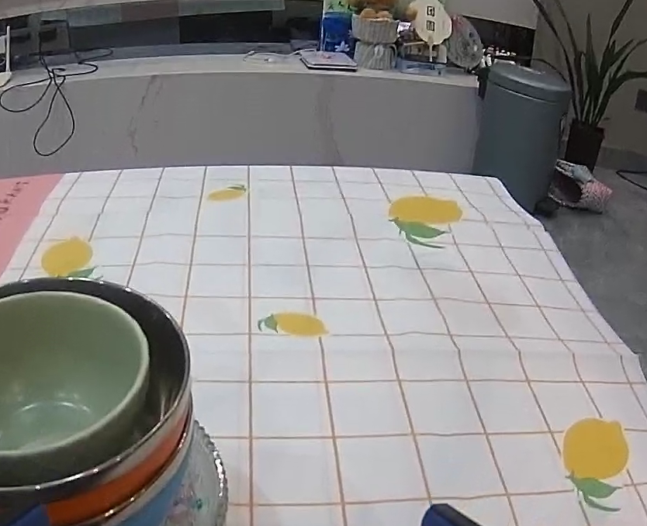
The camera sees pixel x=326, y=107 at a depth of 160.4 cm.
The distance from the camera to pixel x=70, y=373 is 23.1 cm.
Given pixel x=582, y=239 and pixel x=281, y=482, the farther one from the lens is pixel x=582, y=239.
Subtracting the depth of pixel x=360, y=246 from that of pixel x=491, y=46 gives 128.4 cm.
Between pixel x=491, y=46 and pixel x=326, y=107, the distance is 66.1 cm.
Seen from the camera, pixel x=340, y=396 lies at a depth of 35.8 cm.
Taking depth into account, pixel x=70, y=373 and pixel x=582, y=239 are 154.2 cm apart.
